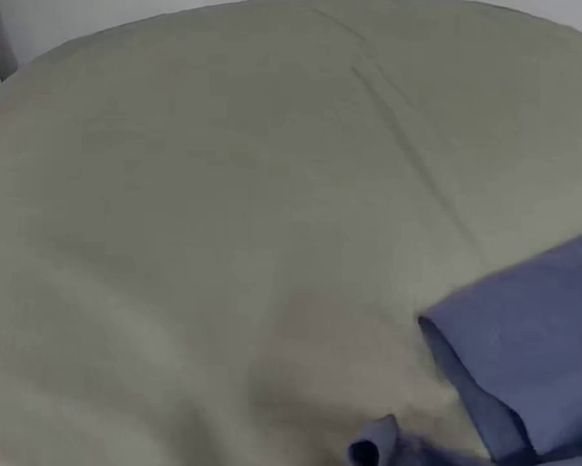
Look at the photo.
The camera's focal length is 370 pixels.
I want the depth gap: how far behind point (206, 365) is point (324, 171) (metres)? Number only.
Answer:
0.068
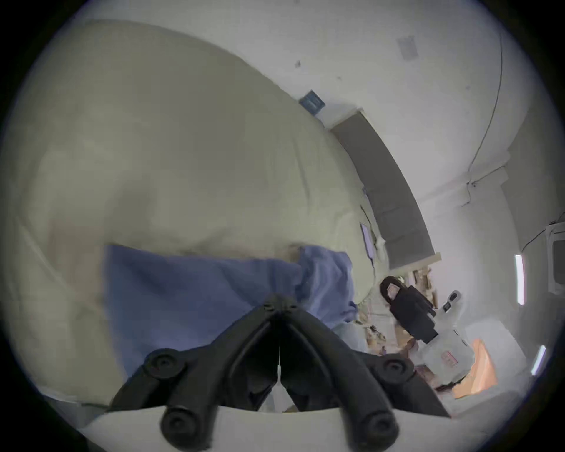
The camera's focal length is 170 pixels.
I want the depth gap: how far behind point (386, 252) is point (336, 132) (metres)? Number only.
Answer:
0.297
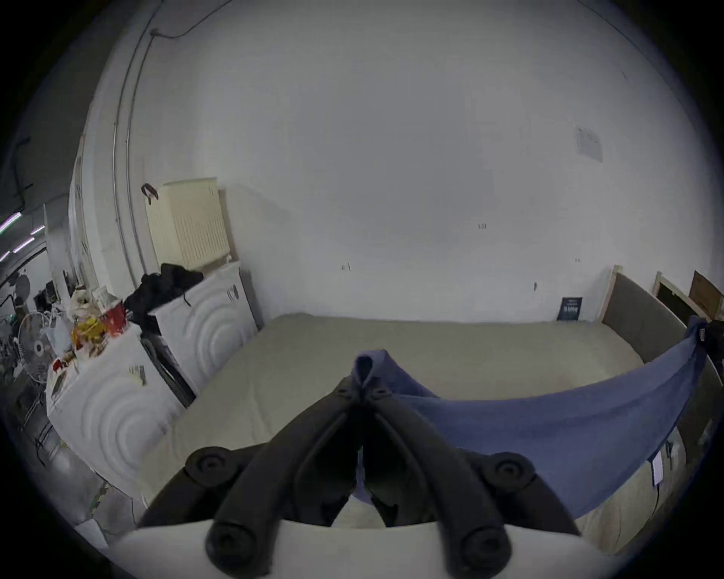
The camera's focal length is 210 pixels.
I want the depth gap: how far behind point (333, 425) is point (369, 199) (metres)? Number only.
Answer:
0.822
